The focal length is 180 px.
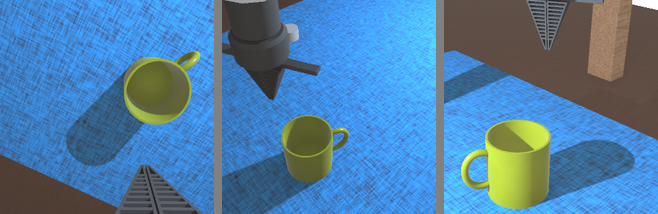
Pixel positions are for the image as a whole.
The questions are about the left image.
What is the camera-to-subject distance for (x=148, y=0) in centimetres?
29.4

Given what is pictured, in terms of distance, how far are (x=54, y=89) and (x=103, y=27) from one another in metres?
0.142

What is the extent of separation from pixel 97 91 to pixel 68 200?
140.0 centimetres

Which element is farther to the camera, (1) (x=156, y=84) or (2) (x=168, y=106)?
(1) (x=156, y=84)

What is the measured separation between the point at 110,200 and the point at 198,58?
344mm

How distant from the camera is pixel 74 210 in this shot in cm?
150.8

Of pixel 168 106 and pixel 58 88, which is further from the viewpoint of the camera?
pixel 58 88

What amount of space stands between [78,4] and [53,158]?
29.6 cm

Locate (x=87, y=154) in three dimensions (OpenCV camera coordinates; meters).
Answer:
(-0.040, 0.098, 0.384)

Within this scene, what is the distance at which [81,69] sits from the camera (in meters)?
0.335

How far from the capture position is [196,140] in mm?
355

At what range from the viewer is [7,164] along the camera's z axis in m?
1.427

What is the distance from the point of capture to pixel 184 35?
30.4 centimetres

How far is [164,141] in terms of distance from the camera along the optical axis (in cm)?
36.2

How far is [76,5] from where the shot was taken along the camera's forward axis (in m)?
0.306

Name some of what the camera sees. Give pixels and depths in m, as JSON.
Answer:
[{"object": "mug", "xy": [159, 88], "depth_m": 0.329}]

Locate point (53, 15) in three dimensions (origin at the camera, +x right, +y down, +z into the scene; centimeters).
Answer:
(-8.8, -15.2, 31.4)
